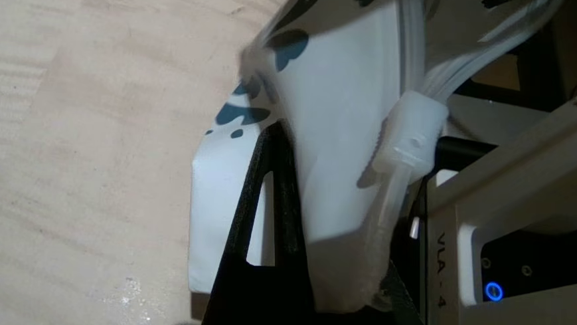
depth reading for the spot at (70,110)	21 cm
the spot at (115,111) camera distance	22 cm
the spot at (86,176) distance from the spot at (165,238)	5 cm
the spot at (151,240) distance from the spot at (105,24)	13 cm
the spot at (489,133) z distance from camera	44 cm
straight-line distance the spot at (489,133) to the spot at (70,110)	38 cm
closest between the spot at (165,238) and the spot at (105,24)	The spot at (165,238)
